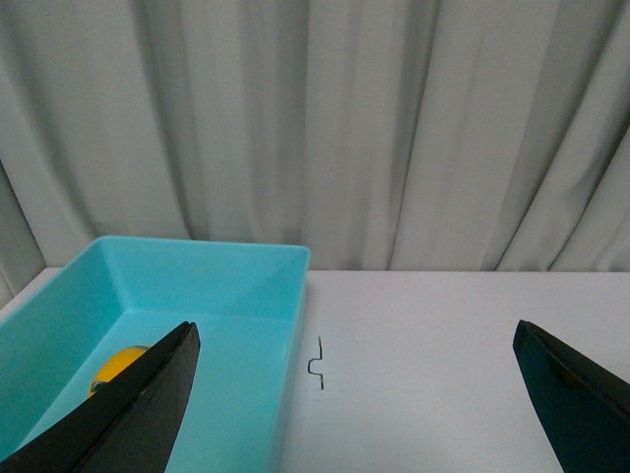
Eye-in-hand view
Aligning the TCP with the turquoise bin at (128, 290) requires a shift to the left.
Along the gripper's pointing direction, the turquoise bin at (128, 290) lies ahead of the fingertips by 30.0 centimetres.
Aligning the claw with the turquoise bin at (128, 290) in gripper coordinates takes 23.1 centimetres to the left and 21.4 centimetres down.
